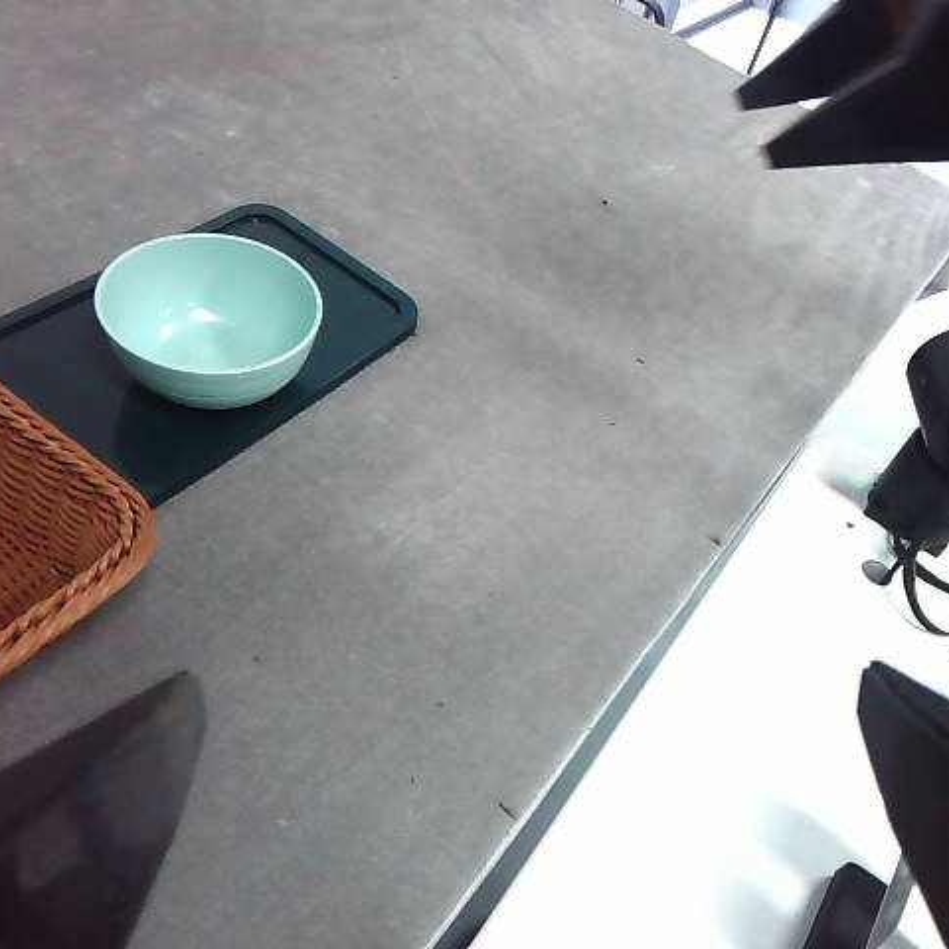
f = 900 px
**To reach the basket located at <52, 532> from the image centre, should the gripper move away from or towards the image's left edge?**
towards

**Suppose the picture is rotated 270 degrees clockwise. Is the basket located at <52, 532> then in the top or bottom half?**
bottom

